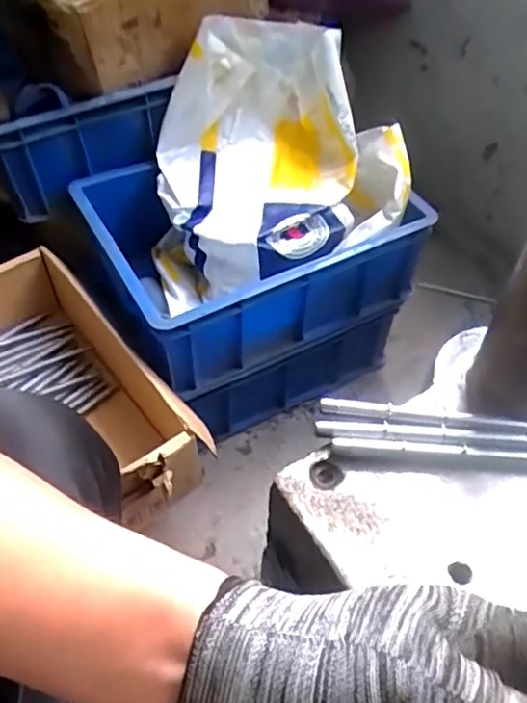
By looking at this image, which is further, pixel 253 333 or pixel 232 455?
pixel 232 455

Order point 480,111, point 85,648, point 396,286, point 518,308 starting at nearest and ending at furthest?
point 85,648 < point 518,308 < point 396,286 < point 480,111

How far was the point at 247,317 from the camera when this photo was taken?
773 mm

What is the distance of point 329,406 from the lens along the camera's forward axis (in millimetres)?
446

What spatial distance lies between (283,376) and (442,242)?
652 millimetres

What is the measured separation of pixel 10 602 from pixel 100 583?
0.037 metres

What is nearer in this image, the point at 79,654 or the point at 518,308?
the point at 79,654

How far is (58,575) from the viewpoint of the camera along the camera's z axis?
0.270 metres

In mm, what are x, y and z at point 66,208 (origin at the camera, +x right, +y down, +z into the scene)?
(-252, -183, 855)

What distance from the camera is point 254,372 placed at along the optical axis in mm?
864

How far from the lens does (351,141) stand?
857 mm

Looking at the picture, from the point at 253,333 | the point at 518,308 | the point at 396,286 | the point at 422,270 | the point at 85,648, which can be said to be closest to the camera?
the point at 85,648

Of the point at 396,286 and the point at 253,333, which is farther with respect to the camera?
the point at 396,286

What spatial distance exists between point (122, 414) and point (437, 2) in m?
0.851

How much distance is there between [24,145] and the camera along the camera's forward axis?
2.634 feet

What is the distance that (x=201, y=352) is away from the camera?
30.70 inches

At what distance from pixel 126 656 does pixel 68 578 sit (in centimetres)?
4.0

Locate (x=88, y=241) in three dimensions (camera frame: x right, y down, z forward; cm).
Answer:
(-23.0, -14.4, 87.2)

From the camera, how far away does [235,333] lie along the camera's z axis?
78.9cm

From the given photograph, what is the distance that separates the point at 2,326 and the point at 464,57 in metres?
0.860

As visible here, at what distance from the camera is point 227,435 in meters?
0.946

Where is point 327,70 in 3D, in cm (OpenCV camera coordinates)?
(8.1, -35.5, 83.2)

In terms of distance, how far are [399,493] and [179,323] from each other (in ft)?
1.235
